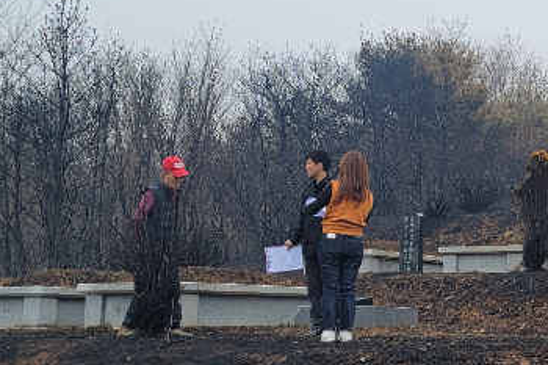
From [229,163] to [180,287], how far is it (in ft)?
56.6

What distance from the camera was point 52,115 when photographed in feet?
71.6

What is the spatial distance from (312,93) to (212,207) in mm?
6892

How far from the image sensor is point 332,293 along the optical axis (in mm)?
8618

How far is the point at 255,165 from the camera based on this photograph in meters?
27.5

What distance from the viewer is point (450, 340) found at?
8848mm

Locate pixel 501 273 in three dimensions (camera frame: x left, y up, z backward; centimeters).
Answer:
(-303, -121, -1408)

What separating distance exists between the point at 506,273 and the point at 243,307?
3.98 meters

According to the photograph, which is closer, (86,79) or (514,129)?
(86,79)

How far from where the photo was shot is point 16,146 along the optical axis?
73.1 ft

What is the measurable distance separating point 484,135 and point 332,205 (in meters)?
30.1

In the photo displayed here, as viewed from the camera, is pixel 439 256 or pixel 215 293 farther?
pixel 439 256

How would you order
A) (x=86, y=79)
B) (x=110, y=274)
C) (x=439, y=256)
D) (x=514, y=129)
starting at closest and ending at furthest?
(x=110, y=274), (x=439, y=256), (x=86, y=79), (x=514, y=129)

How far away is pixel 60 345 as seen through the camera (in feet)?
30.1

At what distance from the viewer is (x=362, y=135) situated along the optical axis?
119 feet

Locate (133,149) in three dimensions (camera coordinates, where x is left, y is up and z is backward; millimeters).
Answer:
(3513, 824, -26949)

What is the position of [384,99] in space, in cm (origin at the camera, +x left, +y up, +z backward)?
(-389, 292, -3745)

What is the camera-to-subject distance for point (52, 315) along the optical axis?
13.0 m

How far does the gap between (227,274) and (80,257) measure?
8.25 meters

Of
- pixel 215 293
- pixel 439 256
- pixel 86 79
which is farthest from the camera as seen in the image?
pixel 86 79

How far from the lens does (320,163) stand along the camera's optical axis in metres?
9.17

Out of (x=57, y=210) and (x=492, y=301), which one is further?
(x=57, y=210)

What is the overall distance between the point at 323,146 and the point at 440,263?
595 inches
